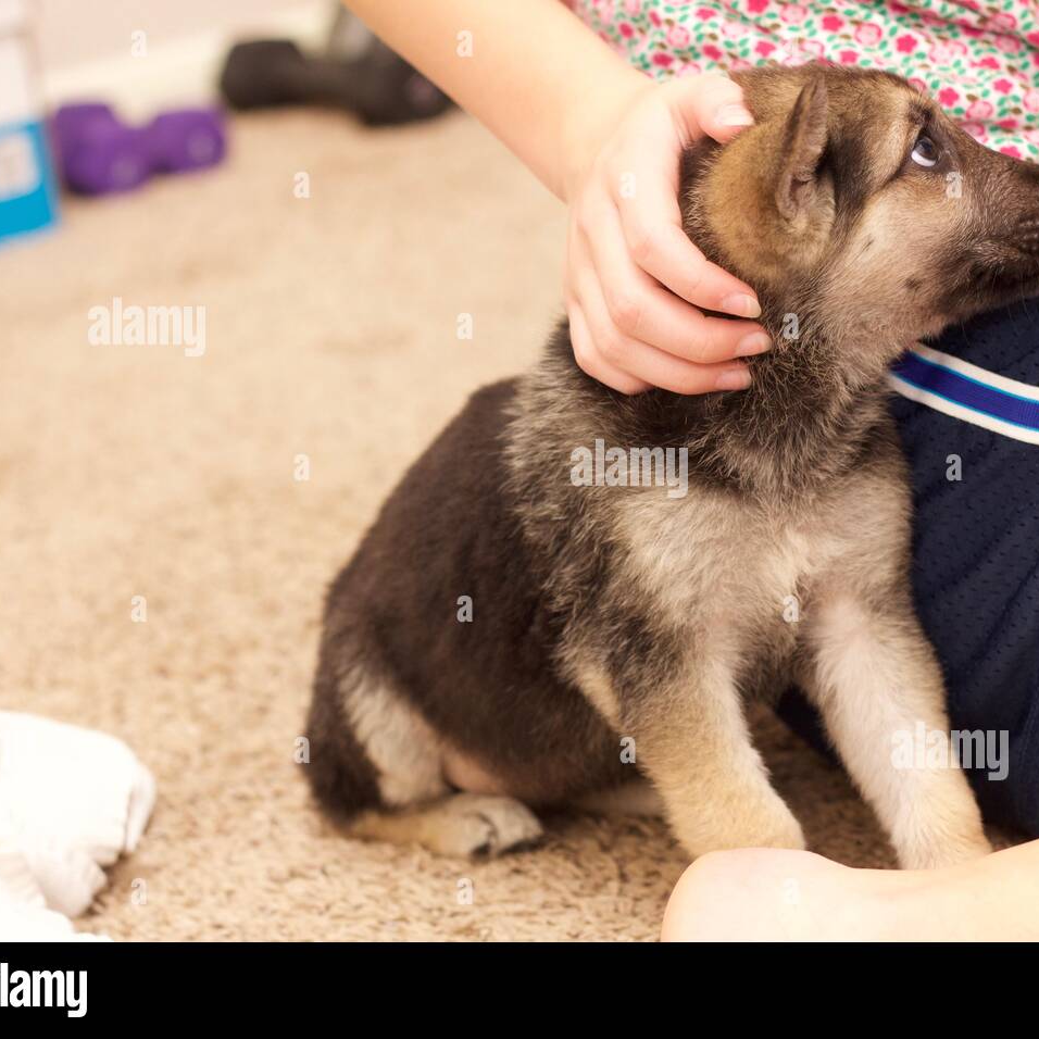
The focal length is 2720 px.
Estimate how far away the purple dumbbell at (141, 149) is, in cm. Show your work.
Endpoints: (51, 148), (228, 148)
True size ≈ 26.7 cm
Size in the image = 228 − 51 = 177 px
Distance from the camera = focal length × true size ÷ size in the image = 2720 × 26.7 ÷ 177 = 410.3 cm
